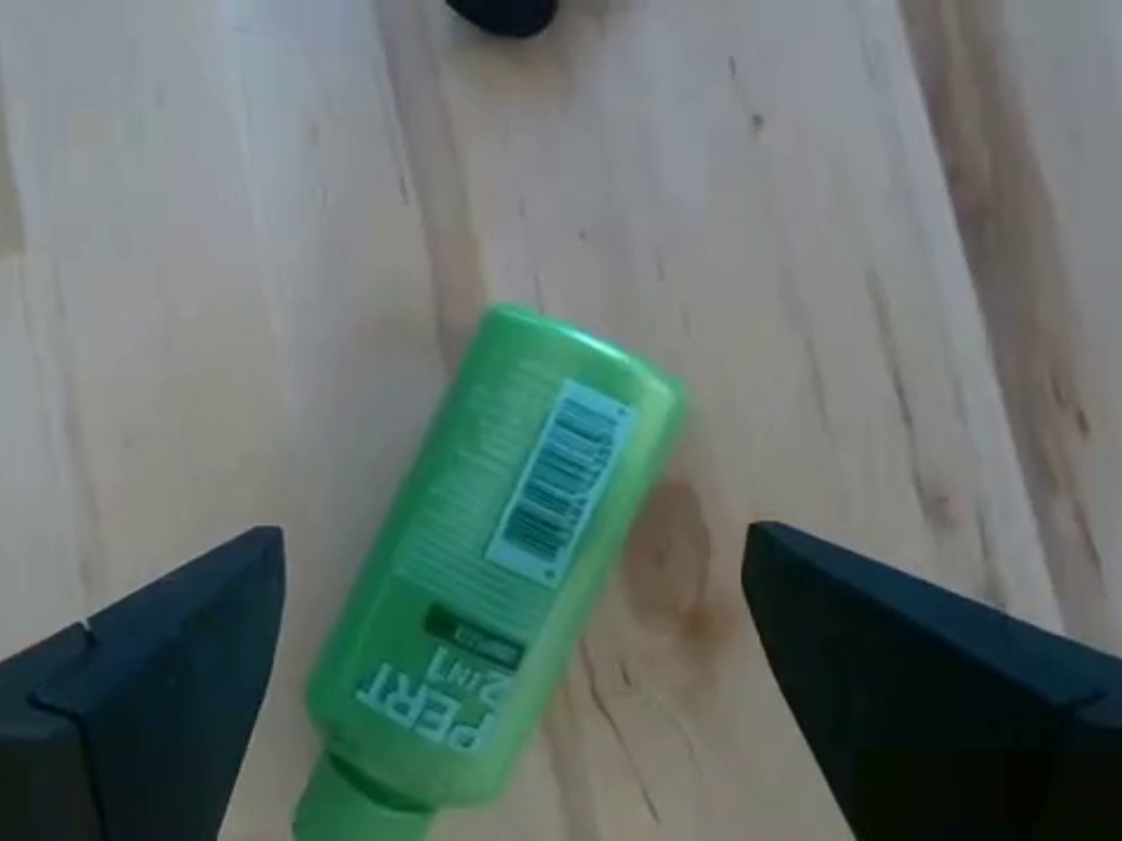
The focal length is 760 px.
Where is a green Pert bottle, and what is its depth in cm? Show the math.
Position in the image: (559, 416)
Edges: (370, 551), (572, 648)
Apparent size = √((572 − 370)² + (648 − 551)²) = 224 px
Actual size ≈ 3.5 cm
Distance = focal length × actual size ÷ apparent size = 760 × 3.5 ÷ 224 = 11.9 cm
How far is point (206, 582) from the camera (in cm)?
8.3
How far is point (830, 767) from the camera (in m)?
0.087
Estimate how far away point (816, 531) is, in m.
0.136
